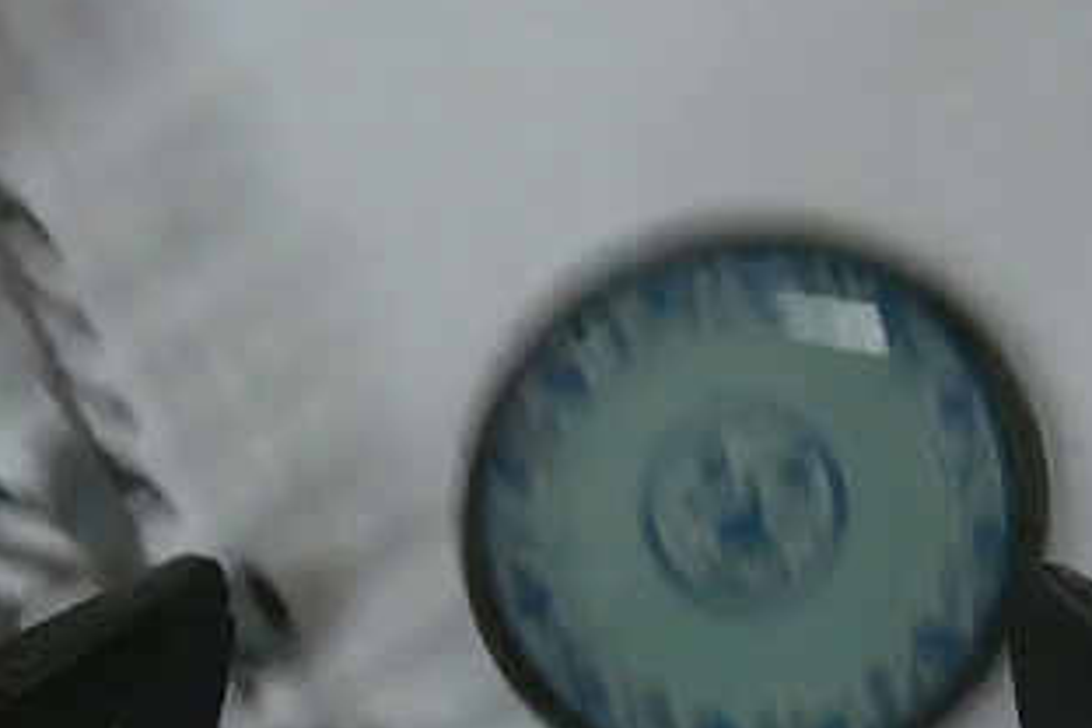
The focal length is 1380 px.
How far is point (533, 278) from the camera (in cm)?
40.7
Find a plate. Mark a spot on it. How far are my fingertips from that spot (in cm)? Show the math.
Where the fingertips would meet: at (613, 597), depth ≈ 14.9 cm
Plate: at (757, 484), depth ≈ 37.4 cm
Ahead = object depth - fingertip depth = 37.4 - 14.9 = 22.5 cm
Right of the fingertips ≈ 3.0 cm
Down from the fingertips ≈ -0.2 cm
Total distance = √(ahead² + right² + down²) = √(22.5² + 3.0² + (-0.2)²) = 22.7 cm
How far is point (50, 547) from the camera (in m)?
0.394
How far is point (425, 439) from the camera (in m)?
0.400
